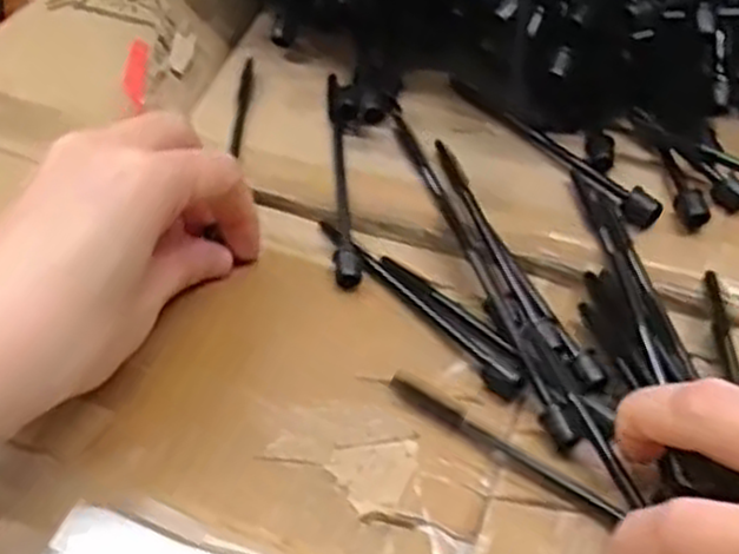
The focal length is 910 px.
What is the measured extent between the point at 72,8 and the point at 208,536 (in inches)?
11.85

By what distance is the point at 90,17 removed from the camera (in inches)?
17.61

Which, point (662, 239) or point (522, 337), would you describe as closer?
point (522, 337)

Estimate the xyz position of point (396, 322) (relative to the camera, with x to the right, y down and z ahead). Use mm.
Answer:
(9, 15, 312)

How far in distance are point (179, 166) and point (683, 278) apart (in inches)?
6.75

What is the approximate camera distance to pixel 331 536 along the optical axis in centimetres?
25.7

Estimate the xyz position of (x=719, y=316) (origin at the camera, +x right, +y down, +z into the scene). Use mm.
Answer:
(114, 13, 302)

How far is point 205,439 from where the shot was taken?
27.9 cm

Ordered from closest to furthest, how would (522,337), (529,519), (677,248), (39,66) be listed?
(529,519) < (522,337) < (677,248) < (39,66)

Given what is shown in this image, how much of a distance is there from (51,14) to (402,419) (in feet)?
0.943

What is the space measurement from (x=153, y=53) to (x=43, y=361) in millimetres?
178

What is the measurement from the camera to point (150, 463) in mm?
271

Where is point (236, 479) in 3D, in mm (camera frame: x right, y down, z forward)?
(-39, 60, 268)

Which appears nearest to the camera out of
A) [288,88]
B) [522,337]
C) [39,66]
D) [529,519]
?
[529,519]

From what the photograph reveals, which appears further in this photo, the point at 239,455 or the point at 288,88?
the point at 288,88

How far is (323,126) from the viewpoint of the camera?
1.195 feet

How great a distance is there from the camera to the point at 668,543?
8.42 inches

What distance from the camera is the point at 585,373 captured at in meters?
0.284

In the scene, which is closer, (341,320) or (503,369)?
(503,369)

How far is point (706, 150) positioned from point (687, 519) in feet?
0.552

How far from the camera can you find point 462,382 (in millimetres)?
294

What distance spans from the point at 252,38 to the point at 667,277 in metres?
0.206

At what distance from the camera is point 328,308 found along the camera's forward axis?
31.7cm
